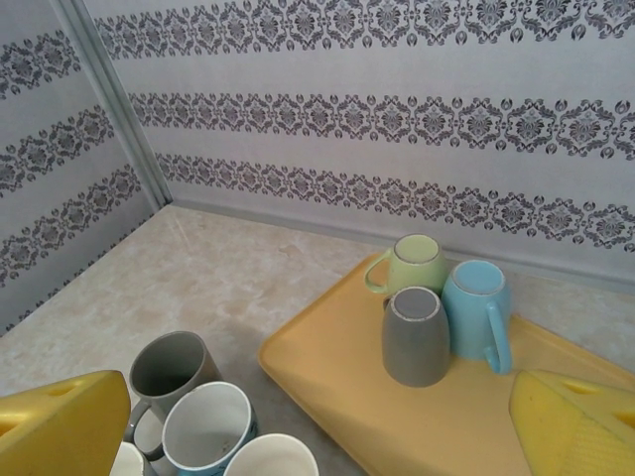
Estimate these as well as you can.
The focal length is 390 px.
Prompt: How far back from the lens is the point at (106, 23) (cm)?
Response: Looks like 69.6cm.

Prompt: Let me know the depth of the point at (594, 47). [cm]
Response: Roughly 40.9cm.

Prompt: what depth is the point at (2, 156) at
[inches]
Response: That's 25.5in.

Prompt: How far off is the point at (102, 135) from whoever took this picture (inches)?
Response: 31.2in or so.

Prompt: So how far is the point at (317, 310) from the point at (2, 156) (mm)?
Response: Best guess: 588mm.

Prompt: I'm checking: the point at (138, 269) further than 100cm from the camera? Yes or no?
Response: No.

